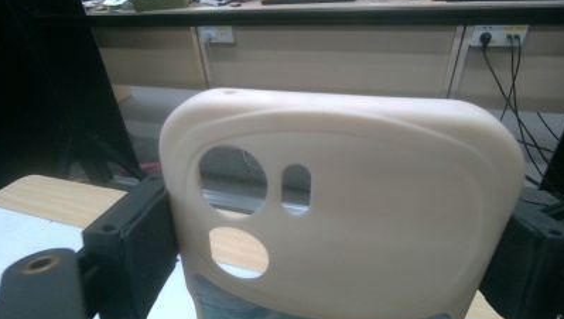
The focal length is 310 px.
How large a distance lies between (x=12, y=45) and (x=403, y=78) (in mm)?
1542

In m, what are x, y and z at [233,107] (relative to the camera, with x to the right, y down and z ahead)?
(-0.011, -0.011, 0.068)

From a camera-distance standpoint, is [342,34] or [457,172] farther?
[342,34]

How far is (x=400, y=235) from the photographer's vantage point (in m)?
0.071

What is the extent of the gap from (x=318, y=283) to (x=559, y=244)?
0.053m

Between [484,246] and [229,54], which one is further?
[229,54]

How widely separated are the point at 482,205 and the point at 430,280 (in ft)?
0.073

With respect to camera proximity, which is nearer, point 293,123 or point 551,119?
point 293,123

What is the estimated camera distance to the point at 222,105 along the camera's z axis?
0.068m

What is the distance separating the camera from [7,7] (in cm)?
107.6

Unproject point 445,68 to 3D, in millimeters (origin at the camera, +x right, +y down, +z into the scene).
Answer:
(679, -378, 1267)

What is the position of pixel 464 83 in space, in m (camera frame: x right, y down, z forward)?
(0.759, -0.315, 1.273)

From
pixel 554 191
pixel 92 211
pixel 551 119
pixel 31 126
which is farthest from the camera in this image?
pixel 551 119

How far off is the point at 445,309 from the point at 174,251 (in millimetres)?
73

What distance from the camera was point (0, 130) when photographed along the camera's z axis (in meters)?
1.155

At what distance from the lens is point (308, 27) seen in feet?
4.457

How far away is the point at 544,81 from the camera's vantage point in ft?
3.890

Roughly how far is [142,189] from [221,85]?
1.653 metres

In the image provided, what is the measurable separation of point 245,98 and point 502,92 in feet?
4.653

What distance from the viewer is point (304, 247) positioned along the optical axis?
76mm

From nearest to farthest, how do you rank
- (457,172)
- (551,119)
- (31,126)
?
1. (457,172)
2. (31,126)
3. (551,119)

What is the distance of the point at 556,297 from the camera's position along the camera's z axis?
0.218 feet

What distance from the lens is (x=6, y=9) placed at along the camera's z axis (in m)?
1.076
